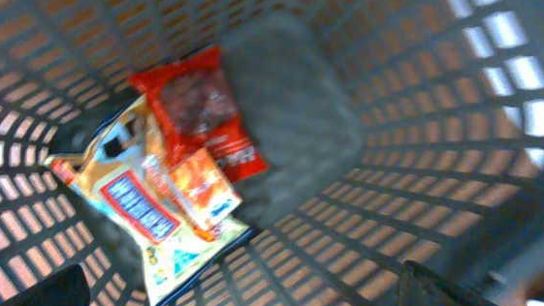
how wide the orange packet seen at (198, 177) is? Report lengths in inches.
Close to 1.9in.
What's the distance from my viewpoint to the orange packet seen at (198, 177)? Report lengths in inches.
Somewhere near 12.8in.
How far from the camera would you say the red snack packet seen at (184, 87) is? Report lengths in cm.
Looks like 34.8cm.
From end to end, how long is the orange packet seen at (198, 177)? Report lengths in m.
I make the orange packet seen at (198, 177) about 0.074m.
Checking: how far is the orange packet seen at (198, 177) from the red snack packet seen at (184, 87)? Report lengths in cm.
Approximately 10.3cm.
